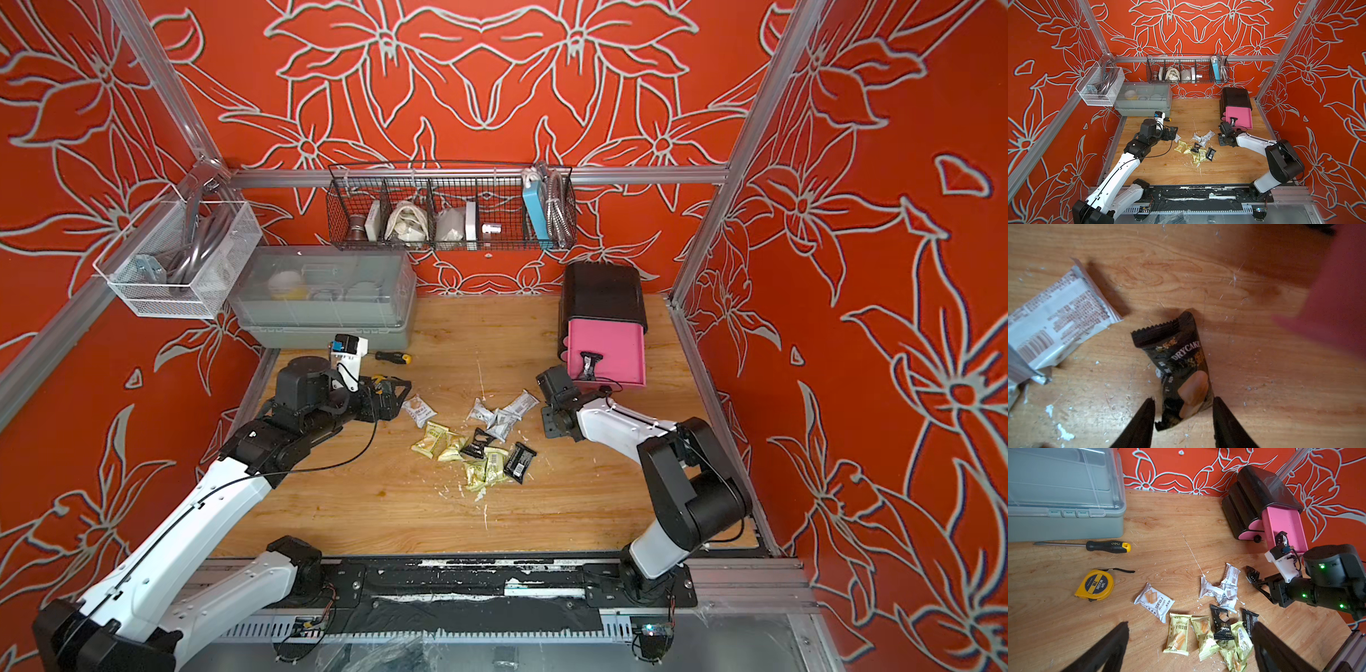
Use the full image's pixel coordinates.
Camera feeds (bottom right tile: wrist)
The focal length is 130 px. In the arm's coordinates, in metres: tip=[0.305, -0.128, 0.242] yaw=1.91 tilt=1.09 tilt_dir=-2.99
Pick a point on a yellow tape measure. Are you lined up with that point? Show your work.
Yellow tape measure: pixel (1095, 585)
Going straight down, the gripper lands at: (1154, 639)
Error right in the image ~ -0.139 m
Error up in the image ~ 0.090 m
Image right, in the arm's axes = (cos(yaw), sin(yaw)) = (cos(1.91), sin(1.91)) = (-0.333, 0.943)
Image up, in the arm's axes = (-sin(yaw), cos(yaw)) = (-0.943, -0.333)
Move = error right * image right + error up * image up = -0.139 * (-0.333, 0.943) + 0.090 * (-0.943, -0.333) = (-0.039, -0.161) m
New position = tip + move = (0.305, -0.128) + (-0.039, -0.161) = (0.266, -0.289) m
Length of the move = sqrt((-0.039)**2 + (-0.161)**2) = 0.166 m
Lined up (within 0.02 m)? 0.166 >= 0.02, so no
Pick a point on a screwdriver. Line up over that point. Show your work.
Screwdriver: pixel (1104, 546)
Going straight down, the gripper lands at: (1154, 639)
Error right in the image ~ -0.151 m
Error up in the image ~ 0.184 m
Image right, in the arm's axes = (cos(yaw), sin(yaw)) = (cos(1.91), sin(1.91)) = (-0.333, 0.943)
Image up, in the arm's axes = (-sin(yaw), cos(yaw)) = (-0.943, -0.333)
Move = error right * image right + error up * image up = -0.151 * (-0.333, 0.943) + 0.184 * (-0.943, -0.333) = (-0.123, -0.204) m
New position = tip + move = (0.305, -0.128) + (-0.123, -0.204) = (0.182, -0.332) m
Length of the move = sqrt((-0.123)**2 + (-0.204)**2) = 0.238 m
Lined up to begin with (within 0.02 m)? 0.238 >= 0.02, so no
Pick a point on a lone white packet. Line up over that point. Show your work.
Lone white packet: pixel (1154, 601)
Going straight down, the gripper lands at: (1154, 639)
Error right in the image ~ -0.012 m
Error up in the image ~ 0.070 m
Image right, in the arm's axes = (cos(yaw), sin(yaw)) = (cos(1.91), sin(1.91)) = (-0.333, 0.943)
Image up, in the arm's axes = (-sin(yaw), cos(yaw)) = (-0.943, -0.333)
Move = error right * image right + error up * image up = -0.012 * (-0.333, 0.943) + 0.070 * (-0.943, -0.333) = (-0.062, -0.035) m
New position = tip + move = (0.305, -0.128) + (-0.062, -0.035) = (0.243, -0.163) m
Length of the move = sqrt((-0.062)**2 + (-0.035)**2) = 0.071 m
Lined up to begin with (within 0.02 m)? 0.071 >= 0.02, so no
